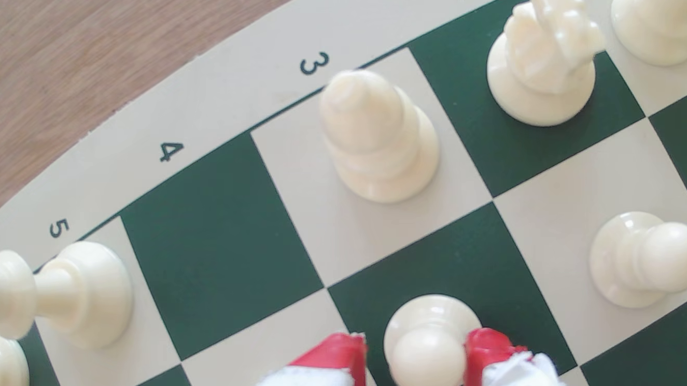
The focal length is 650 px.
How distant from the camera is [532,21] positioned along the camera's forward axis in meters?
0.104

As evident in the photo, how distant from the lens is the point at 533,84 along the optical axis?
111mm

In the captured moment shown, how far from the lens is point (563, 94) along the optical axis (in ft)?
0.382

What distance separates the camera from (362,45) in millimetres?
135

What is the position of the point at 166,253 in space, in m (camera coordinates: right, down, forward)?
(-0.040, 0.013, 0.137)

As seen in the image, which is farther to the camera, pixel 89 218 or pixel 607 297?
pixel 89 218

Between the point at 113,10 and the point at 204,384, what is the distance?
0.097m

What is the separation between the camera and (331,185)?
0.131 metres

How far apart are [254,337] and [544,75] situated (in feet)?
0.255

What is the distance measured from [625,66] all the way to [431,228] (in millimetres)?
54

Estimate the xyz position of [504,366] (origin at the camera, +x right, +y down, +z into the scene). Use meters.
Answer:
(0.025, 0.027, 0.094)

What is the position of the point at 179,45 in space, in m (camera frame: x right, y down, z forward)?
(-0.040, -0.036, 0.145)

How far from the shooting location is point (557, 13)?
90 mm

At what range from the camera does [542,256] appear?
0.396 feet

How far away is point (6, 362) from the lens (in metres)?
0.136

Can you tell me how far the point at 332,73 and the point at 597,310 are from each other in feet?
0.242

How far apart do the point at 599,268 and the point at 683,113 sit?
3.9 centimetres

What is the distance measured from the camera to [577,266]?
11.9 cm

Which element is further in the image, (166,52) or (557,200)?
(166,52)

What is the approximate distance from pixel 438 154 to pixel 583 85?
1.28 inches
